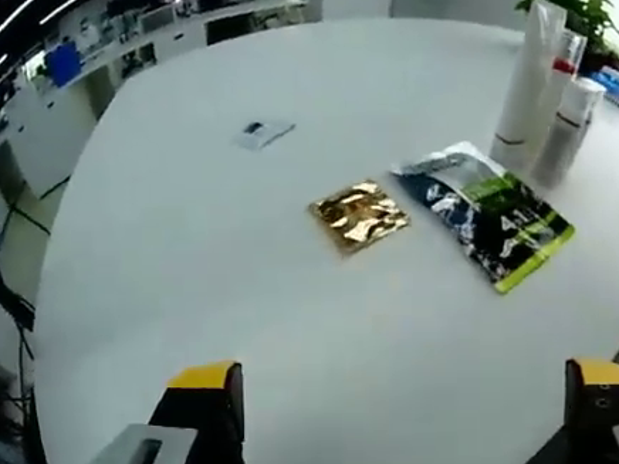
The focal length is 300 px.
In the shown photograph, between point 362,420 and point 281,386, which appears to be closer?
point 362,420

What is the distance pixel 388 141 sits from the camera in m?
0.31

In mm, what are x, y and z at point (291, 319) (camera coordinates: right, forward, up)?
(-13, 190, -56)

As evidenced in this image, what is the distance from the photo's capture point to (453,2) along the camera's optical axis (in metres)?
2.00

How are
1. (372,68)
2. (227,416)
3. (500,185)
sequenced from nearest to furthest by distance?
(227,416) → (500,185) → (372,68)

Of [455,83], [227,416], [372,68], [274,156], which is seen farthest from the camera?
[372,68]

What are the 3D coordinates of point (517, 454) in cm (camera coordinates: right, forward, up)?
(10.6, 10.4, -13.0)

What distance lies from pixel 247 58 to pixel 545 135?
63.2 cm

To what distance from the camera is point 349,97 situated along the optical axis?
399 mm

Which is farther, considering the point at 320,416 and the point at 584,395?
the point at 320,416

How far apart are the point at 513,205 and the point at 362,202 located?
13.7cm

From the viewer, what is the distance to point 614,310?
0.14 meters

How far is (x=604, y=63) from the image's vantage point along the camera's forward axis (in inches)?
19.34

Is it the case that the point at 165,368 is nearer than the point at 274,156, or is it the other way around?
the point at 165,368

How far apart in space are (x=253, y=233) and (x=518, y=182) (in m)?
0.25

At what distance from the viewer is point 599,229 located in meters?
0.19

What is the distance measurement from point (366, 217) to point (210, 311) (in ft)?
0.46

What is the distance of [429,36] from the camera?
0.71 meters

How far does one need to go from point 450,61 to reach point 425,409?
64.4 centimetres

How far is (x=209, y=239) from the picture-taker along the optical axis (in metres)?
0.25

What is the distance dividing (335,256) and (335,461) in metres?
0.14

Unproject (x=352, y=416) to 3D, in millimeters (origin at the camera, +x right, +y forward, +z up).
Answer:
(18, 144, -102)

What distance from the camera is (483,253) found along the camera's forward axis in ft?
0.65
